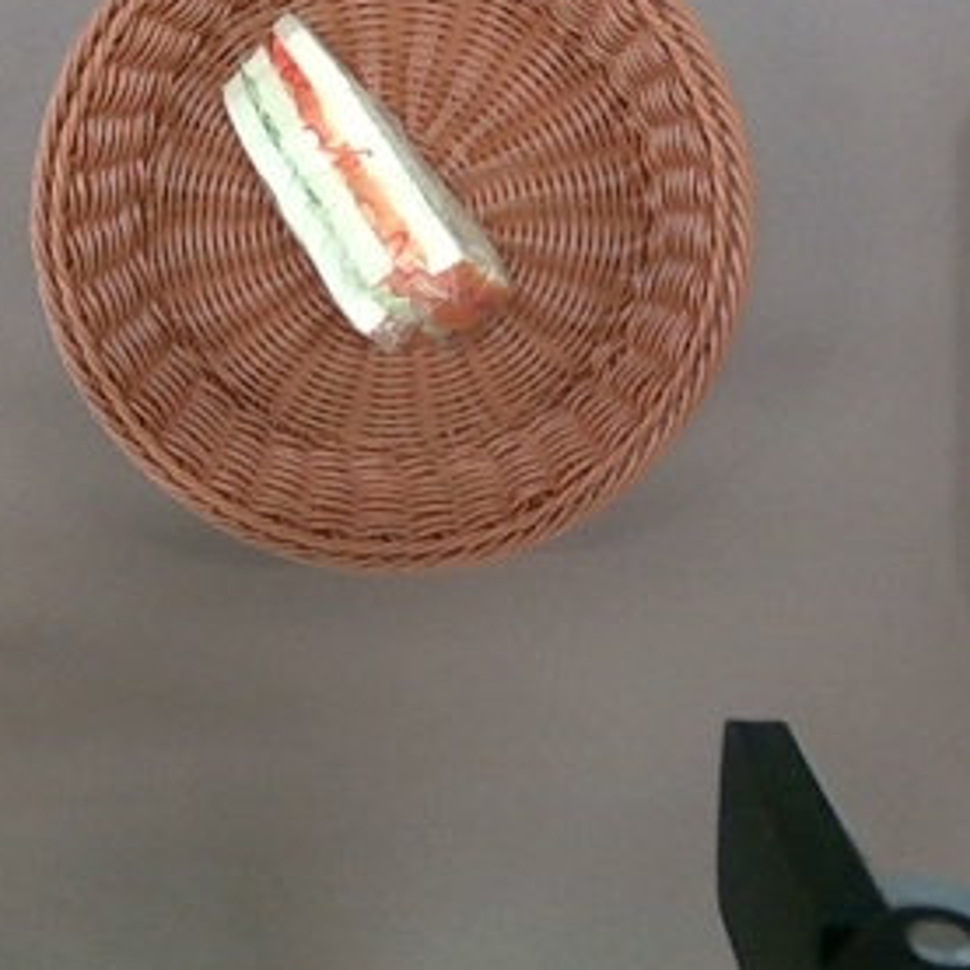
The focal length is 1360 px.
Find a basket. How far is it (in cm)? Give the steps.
Pixel: (141, 369)
Endpoints: (105, 429), (676, 0)
Size in pixels = sqrt((676 - 105)^2 + (429 - 0)^2) = 714 px
True size: about 29.1 cm
Depth = focal length * true size / size in pixels = 1360 * 29.1 / 714 = 55.4 cm
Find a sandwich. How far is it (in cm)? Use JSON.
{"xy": [369, 190], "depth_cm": 50.1}
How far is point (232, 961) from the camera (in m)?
0.669
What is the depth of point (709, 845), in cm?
65.9
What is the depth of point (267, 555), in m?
0.633
